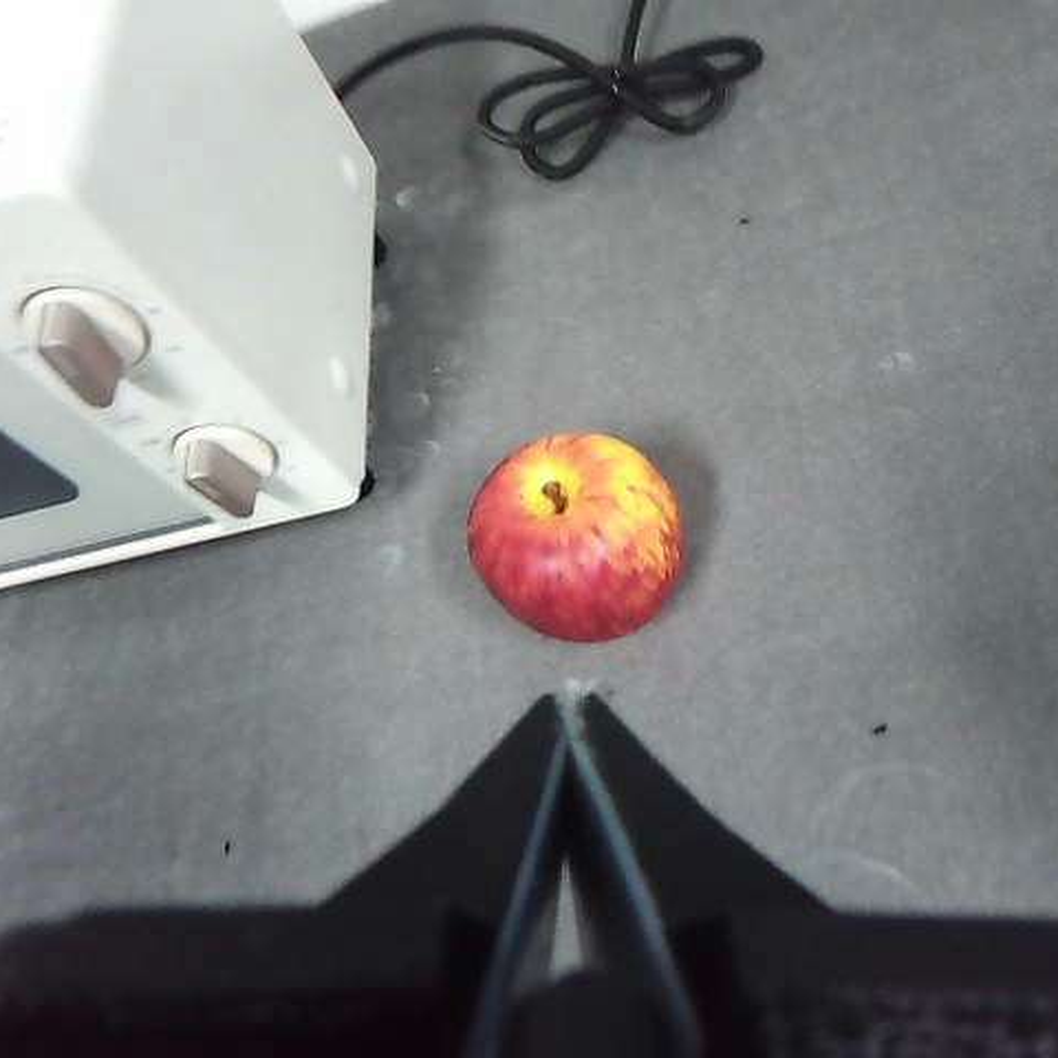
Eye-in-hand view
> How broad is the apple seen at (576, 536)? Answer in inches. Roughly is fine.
3 in, roughly.
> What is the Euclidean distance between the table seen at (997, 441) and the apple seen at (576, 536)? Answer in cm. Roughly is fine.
Around 17 cm, point to point.
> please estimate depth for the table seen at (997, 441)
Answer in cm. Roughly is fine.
The table seen at (997, 441) sits about 38 cm away.
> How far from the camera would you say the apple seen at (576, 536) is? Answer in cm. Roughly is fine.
Looks like 34 cm.
